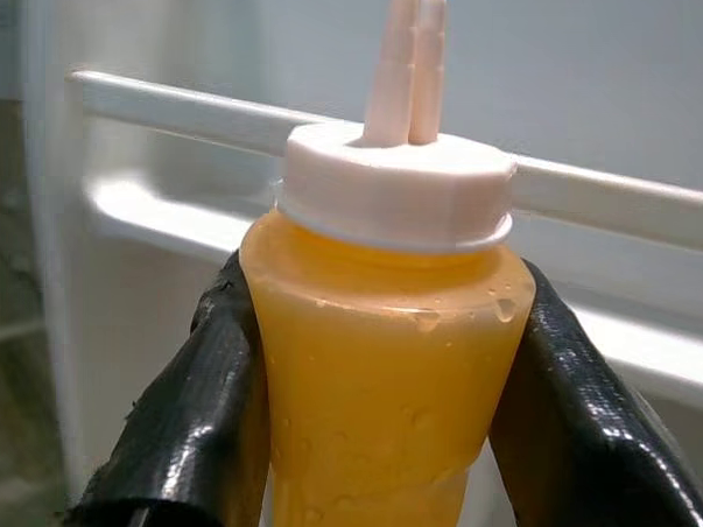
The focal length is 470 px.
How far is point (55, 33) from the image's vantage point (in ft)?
0.46

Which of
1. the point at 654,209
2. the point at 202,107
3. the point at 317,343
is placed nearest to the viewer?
the point at 317,343

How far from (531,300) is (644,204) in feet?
0.14

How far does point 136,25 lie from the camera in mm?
160

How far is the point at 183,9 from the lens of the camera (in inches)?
6.60

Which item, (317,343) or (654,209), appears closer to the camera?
(317,343)

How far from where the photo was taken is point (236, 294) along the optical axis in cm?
6.8

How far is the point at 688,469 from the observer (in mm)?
55

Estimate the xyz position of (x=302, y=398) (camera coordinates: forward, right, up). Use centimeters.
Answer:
(6.6, -0.7, -1.9)

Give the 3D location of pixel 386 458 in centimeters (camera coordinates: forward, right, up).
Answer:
(6.8, 0.5, -2.9)

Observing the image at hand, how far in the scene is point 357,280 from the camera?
6.1cm

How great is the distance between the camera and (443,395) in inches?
2.50

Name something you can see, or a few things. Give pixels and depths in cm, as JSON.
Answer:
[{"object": "yellow sauce bottle", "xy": [384, 374], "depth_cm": 6.0}]

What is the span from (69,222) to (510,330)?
5.91 inches

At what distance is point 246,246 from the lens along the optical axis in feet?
0.23

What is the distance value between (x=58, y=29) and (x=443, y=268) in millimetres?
147

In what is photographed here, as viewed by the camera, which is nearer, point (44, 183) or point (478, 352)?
point (478, 352)

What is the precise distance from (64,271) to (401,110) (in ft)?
0.50
